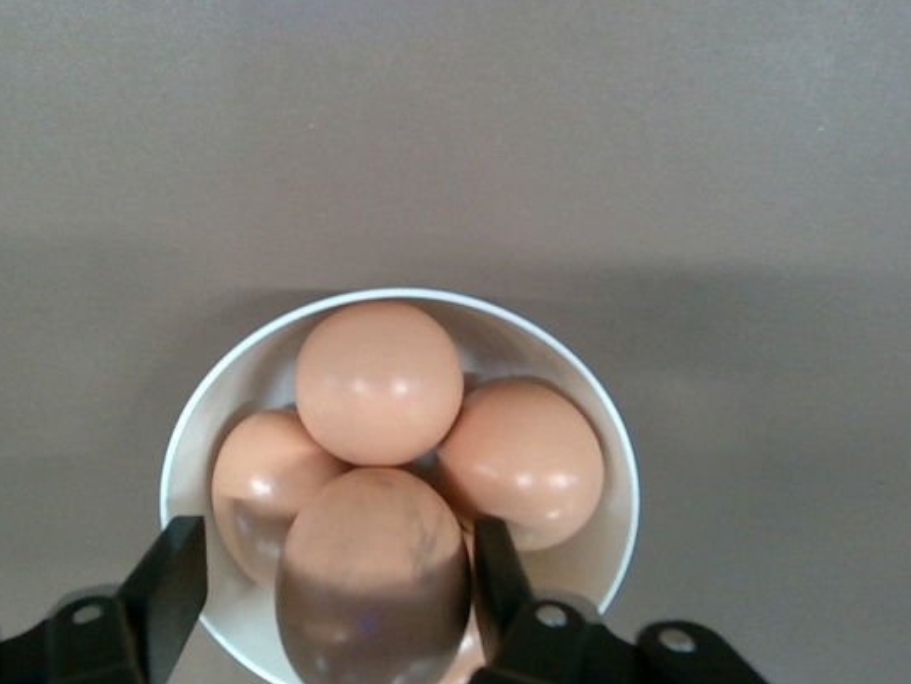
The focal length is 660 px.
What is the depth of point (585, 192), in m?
0.188
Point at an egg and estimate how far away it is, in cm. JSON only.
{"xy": [380, 381], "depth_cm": 14.6}
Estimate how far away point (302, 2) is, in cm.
17.5
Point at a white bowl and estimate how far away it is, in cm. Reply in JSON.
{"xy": [502, 344], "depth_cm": 17.9}
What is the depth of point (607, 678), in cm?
10.3
